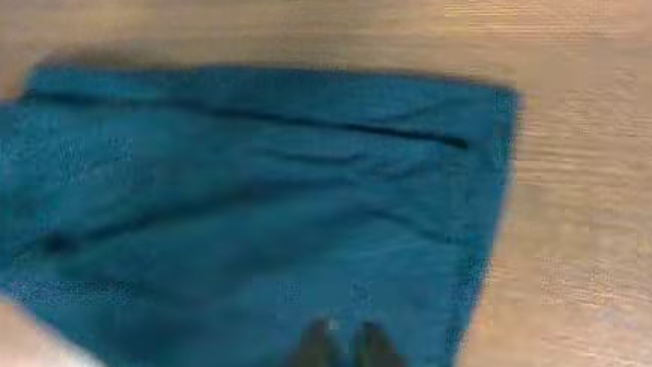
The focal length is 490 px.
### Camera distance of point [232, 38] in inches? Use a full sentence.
From the lens, point [232, 38] is about 17 inches away.

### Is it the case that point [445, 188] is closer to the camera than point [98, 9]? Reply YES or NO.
YES.

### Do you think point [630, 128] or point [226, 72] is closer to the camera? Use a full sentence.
Measured from the camera, the closer of point [630, 128] and point [226, 72] is point [630, 128].

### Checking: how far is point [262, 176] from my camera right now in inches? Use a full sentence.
The camera is separated from point [262, 176] by 16 inches.

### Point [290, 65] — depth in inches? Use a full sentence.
In this image, the depth of point [290, 65] is roughly 16 inches.

